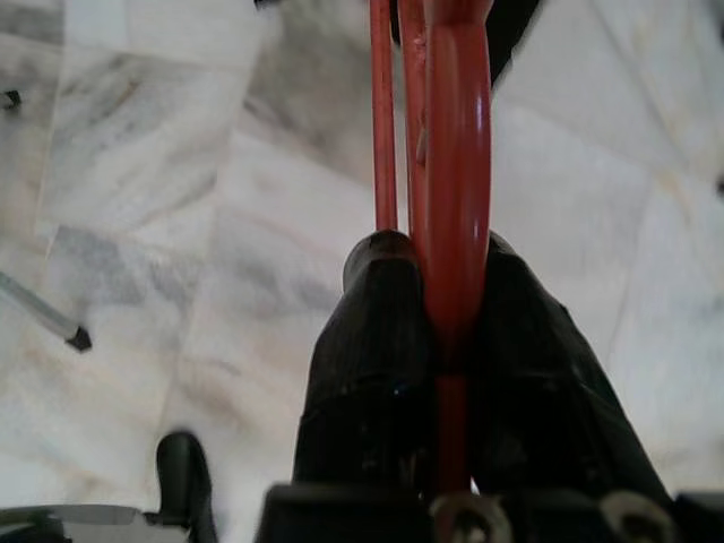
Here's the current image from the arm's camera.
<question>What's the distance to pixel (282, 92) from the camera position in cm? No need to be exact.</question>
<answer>About 78 centimeters</answer>
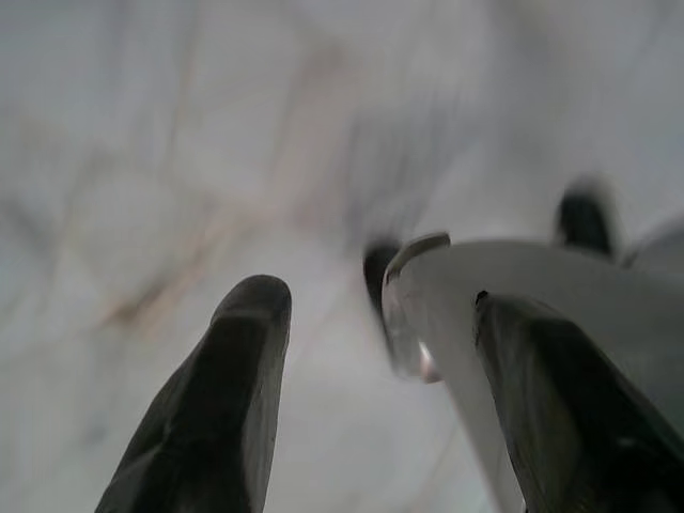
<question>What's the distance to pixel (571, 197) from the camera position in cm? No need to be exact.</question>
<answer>About 61 centimeters</answer>
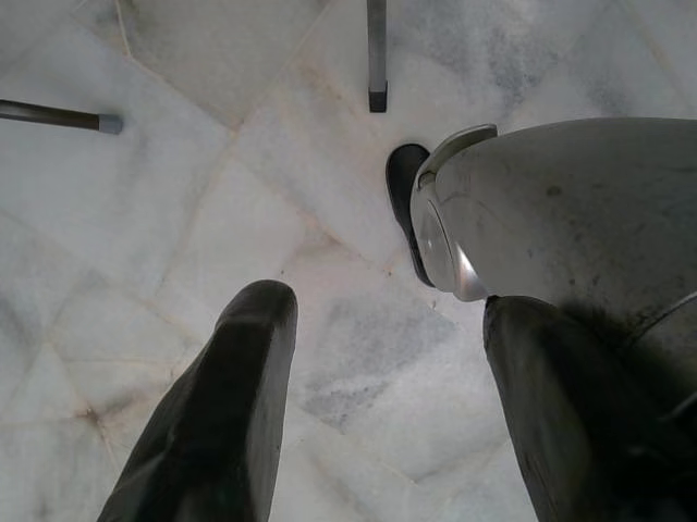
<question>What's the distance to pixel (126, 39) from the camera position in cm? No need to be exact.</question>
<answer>About 58 centimeters</answer>
